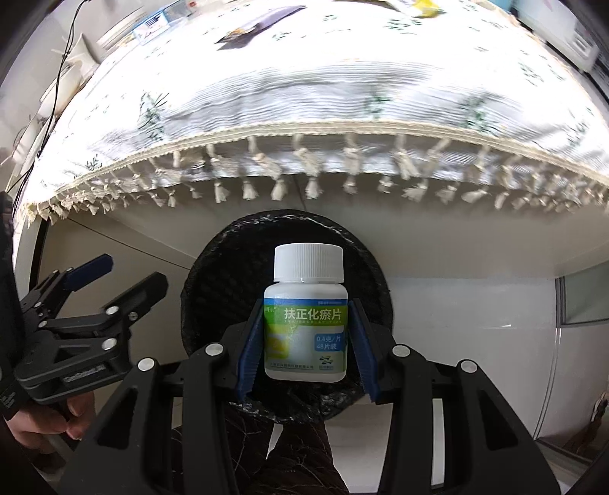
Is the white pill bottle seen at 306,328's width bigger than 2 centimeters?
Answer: Yes.
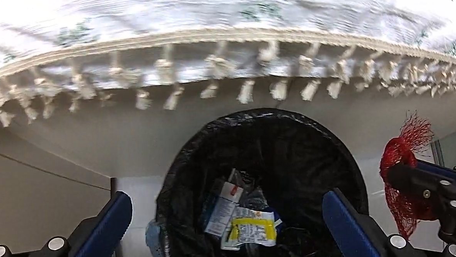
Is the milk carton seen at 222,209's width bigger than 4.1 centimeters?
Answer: Yes.
